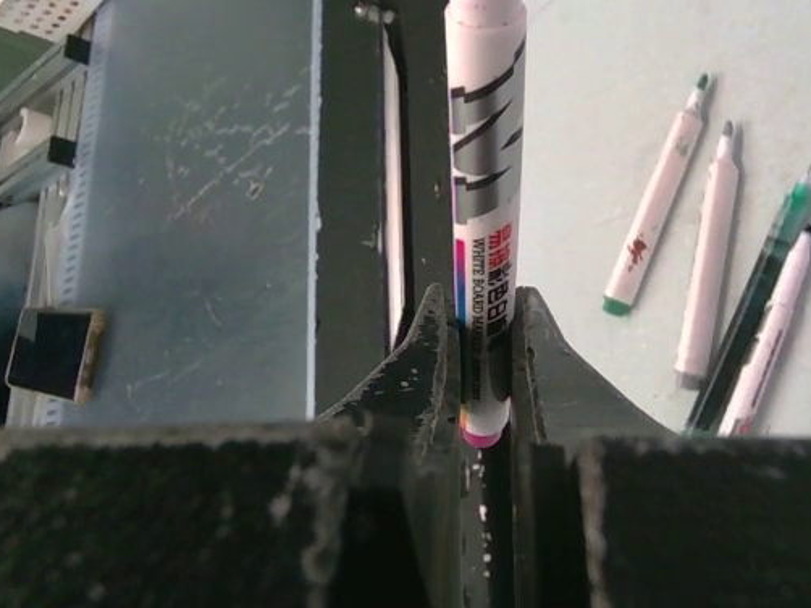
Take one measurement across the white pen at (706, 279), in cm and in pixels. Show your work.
Physical size: about 11.2 cm
Edges: (688, 389), (733, 124)
Size in the image = sqrt((733 - 688)^2 + (389 - 124)^2) = 269 px
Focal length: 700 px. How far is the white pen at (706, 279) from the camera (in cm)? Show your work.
Depth = focal length * physical size / size in the image = 700 * 11.2 / 269 = 29.1 cm
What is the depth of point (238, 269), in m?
0.488
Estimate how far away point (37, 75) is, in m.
0.821
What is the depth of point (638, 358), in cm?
29.9
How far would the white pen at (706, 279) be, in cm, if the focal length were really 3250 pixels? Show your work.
Depth = focal length * physical size / size in the image = 3250 * 11.2 / 269 = 135.3 cm
